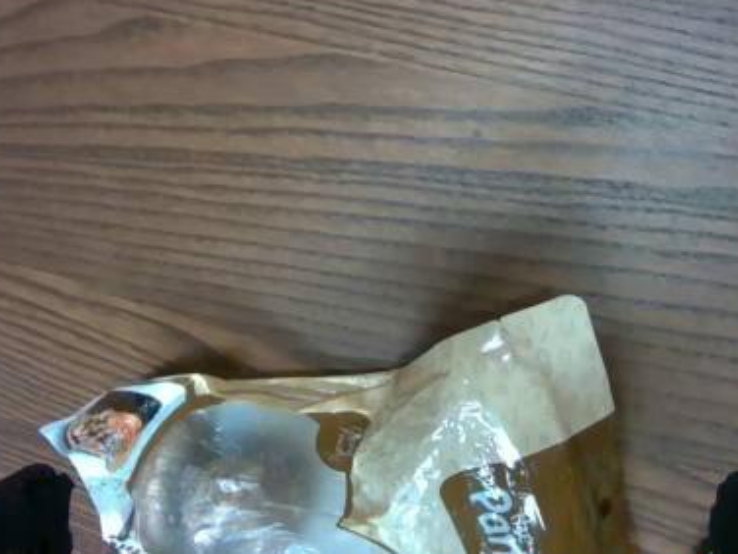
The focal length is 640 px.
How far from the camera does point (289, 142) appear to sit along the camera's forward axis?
255 millimetres

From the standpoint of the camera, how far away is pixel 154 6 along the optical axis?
0.865 feet

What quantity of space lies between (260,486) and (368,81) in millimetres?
153

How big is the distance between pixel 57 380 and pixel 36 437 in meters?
0.031

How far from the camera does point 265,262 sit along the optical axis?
0.263 m

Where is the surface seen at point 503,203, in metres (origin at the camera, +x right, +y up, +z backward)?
(0.051, 0.027, -0.235)

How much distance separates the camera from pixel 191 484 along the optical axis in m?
0.233

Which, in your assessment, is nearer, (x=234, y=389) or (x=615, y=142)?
(x=615, y=142)

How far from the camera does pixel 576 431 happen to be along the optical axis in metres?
0.205

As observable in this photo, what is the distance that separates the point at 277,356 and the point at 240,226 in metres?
0.055

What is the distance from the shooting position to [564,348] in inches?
8.01

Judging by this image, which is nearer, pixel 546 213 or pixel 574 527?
pixel 574 527

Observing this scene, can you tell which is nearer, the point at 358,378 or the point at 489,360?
the point at 489,360

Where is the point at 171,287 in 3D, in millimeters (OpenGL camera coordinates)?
(-83, -5, -276)

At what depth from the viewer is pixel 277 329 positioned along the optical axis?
26.5 centimetres

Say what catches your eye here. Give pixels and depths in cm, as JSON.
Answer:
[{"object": "bag", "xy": [373, 488], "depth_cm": 21.9}]

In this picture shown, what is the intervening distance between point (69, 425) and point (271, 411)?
78 millimetres

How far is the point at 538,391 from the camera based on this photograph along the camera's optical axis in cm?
20.5
